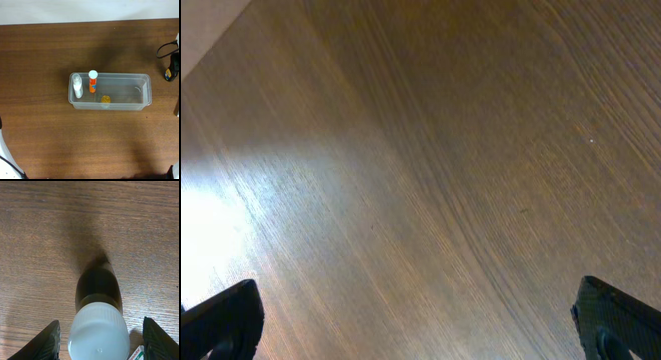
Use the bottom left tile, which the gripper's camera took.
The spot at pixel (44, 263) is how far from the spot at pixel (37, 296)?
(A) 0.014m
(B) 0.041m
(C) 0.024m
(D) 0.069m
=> (B) 0.041m
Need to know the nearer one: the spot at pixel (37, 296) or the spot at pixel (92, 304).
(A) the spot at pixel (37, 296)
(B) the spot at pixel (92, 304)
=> (B) the spot at pixel (92, 304)
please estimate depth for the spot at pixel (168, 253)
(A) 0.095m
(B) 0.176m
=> (B) 0.176m
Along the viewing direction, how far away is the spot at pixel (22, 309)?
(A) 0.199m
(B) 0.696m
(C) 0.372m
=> (A) 0.199m
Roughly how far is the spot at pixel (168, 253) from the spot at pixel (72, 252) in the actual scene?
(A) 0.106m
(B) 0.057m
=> (A) 0.106m
